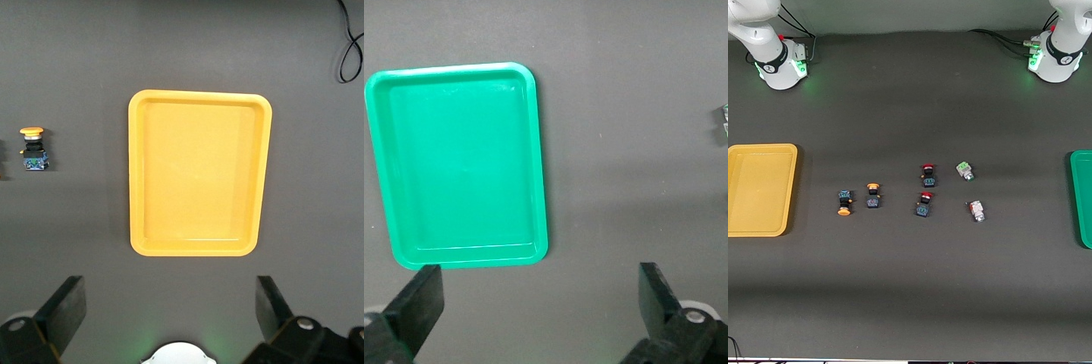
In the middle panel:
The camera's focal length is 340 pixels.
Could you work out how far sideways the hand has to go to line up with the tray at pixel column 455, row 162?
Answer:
169 millimeters left
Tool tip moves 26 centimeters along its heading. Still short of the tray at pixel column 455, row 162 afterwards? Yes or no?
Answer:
Yes
